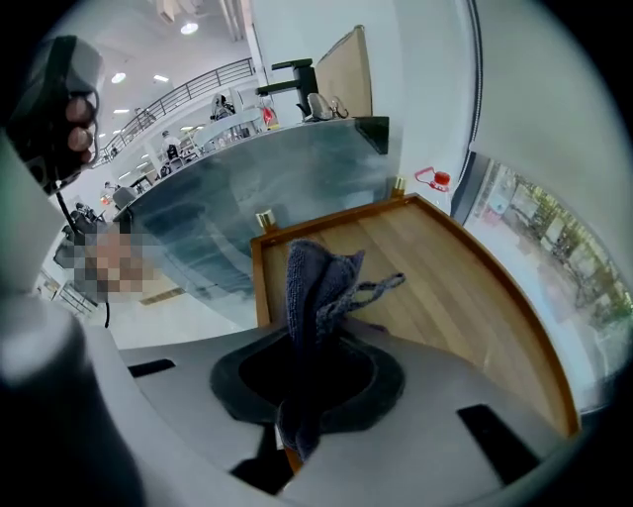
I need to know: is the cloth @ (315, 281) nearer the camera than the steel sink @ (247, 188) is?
Yes.
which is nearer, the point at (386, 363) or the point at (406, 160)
The point at (386, 363).
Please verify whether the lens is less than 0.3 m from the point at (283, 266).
Yes.
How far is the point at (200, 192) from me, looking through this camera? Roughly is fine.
0.18 m.
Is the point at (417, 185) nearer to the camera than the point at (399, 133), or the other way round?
The point at (399, 133).
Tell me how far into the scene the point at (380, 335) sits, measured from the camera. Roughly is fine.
0.08 m.
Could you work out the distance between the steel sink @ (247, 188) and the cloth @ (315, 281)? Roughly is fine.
0.18 m.
